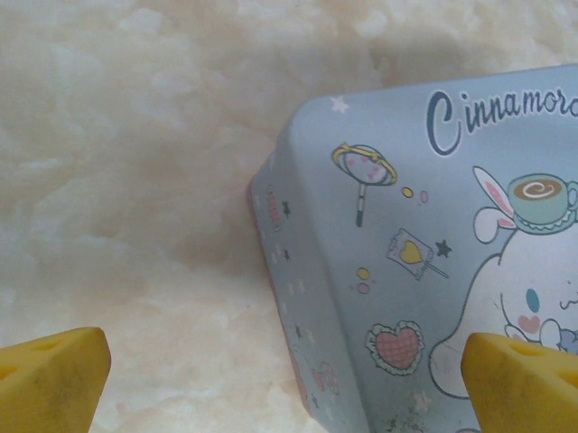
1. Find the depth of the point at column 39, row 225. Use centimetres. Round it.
Around 15 centimetres.
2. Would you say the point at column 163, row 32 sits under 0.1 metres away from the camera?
No.
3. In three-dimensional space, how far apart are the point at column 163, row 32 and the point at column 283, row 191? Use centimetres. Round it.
Around 12 centimetres.
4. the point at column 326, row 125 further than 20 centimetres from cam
No.
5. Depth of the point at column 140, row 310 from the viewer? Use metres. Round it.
Around 0.15 metres.
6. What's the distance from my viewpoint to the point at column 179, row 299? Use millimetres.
Around 158 millimetres.
